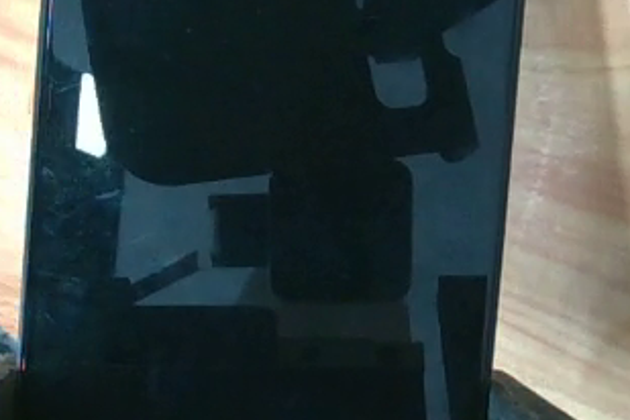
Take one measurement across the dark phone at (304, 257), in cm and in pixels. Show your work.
Actual size ≈ 7.0 cm
Opposite edges: (30, 236), (497, 273)
Apparent size = √((497 − 30)² + (273 − 236)²) = 468 px
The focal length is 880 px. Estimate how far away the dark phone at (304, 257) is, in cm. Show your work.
Depth = focal length × actual size ÷ apparent size = 880 × 7.0 ÷ 468 = 13.2 cm
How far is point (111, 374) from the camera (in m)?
0.131
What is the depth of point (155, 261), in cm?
13.0
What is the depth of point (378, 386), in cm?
12.8
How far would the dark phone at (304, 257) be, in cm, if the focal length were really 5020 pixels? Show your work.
Depth = focal length × actual size ÷ apparent size = 5020 × 7.0 ÷ 468 = 75.1 cm
